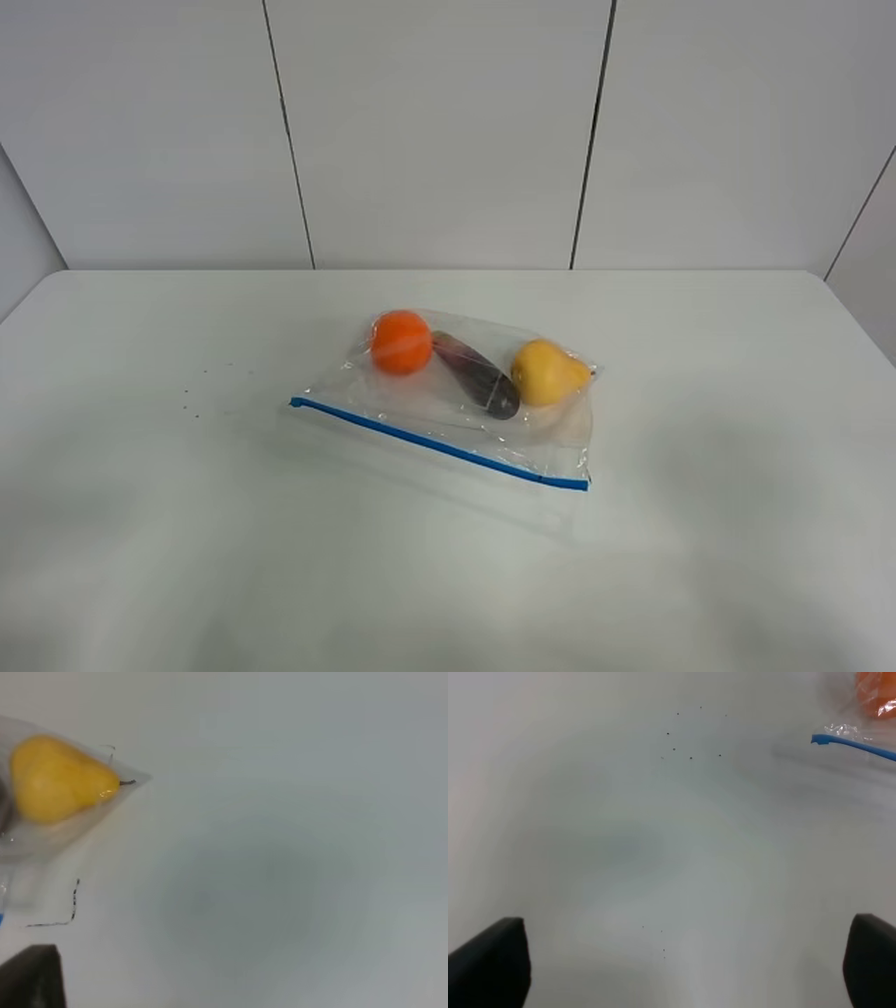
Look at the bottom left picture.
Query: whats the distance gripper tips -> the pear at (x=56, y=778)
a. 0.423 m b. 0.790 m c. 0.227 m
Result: a. 0.423 m
